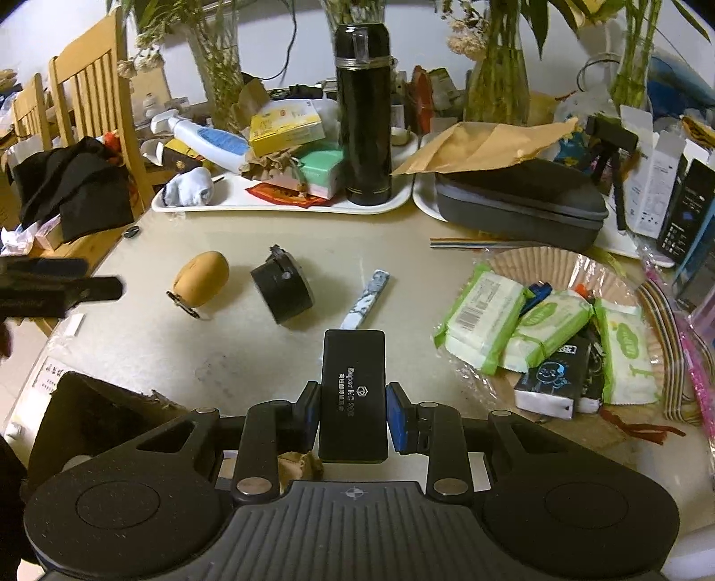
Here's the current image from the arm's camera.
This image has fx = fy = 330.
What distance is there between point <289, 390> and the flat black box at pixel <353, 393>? 15.6 cm
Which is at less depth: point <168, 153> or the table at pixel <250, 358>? The table at pixel <250, 358>
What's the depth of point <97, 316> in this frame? 35.2 cm
